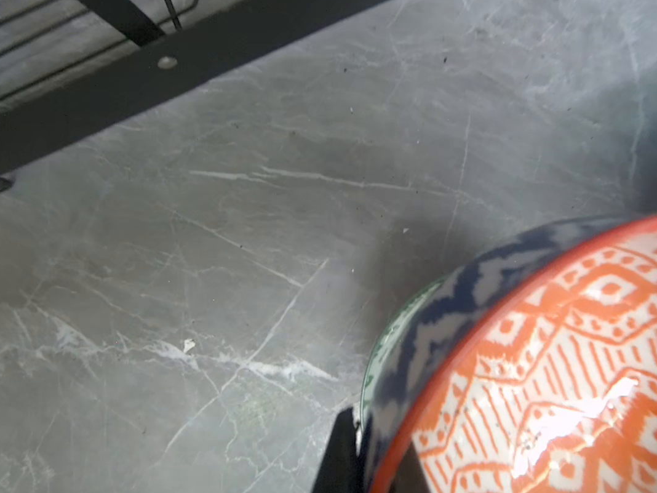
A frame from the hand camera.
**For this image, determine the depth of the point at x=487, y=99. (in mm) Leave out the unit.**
216

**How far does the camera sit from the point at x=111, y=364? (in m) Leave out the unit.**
0.258

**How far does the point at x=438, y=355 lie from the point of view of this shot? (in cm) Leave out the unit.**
7.0

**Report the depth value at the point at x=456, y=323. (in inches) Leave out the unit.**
2.8

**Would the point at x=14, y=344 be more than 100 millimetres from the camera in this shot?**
yes

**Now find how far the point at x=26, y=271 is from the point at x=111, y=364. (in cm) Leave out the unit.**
7.0

